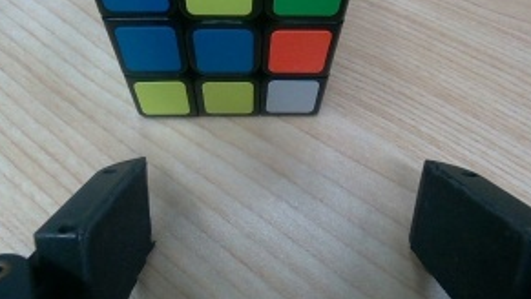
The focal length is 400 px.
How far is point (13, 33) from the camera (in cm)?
14.1
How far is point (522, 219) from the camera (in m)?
0.062
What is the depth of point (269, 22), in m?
0.091
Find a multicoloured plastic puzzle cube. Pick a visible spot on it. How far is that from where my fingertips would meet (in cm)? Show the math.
Where the fingertips would meet: pixel (273, 192), depth ~ 11.2 cm
Multicoloured plastic puzzle cube: pixel (221, 19), depth ~ 8.9 cm
Ahead = object depth - fingertip depth = 8.9 - 11.2 = -2.3 cm
Right of the fingertips ~ -1.3 cm
Down from the fingertips ~ -4.0 cm
Distance = sqrt(ahead**2 + right**2 + down**2) = sqrt((-2.3)**2 + (-1.3)**2 + (-4.0)**2) = 4.8 cm
